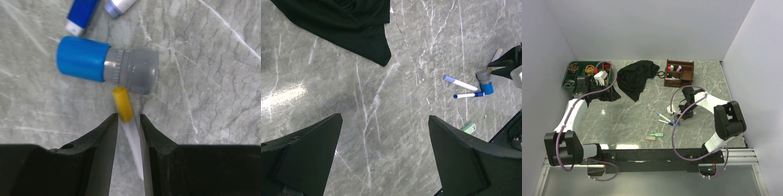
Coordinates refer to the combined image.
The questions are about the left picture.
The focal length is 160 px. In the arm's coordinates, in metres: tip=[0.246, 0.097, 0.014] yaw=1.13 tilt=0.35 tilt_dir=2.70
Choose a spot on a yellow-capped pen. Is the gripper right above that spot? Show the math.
Yellow-capped pen: at (123, 104)
Spot straight below the gripper: (128, 117)
Error right in the picture ≈ -0.003 m
Error up in the picture ≈ 0.018 m
Picture right, in the arm's axes = (cos(yaw), sin(yaw)) = (cos(1.13), sin(1.13)) = (0.427, 0.904)
Picture up, in the arm's axes = (-sin(yaw), cos(yaw)) = (-0.904, 0.427)
Move = error right × picture right + error up × picture up = -0.003 × (0.427, 0.904) + 0.018 × (-0.904, 0.427) = (-0.018, 0.005) m
Target = tip + move = (0.246, 0.097) + (-0.018, 0.005) = (0.228, 0.102) m
Length of the move = √((-0.018)² + 0.005²) = 0.019 m
Lined up (within 0.02 m)? 0.019 < 0.02, so yes
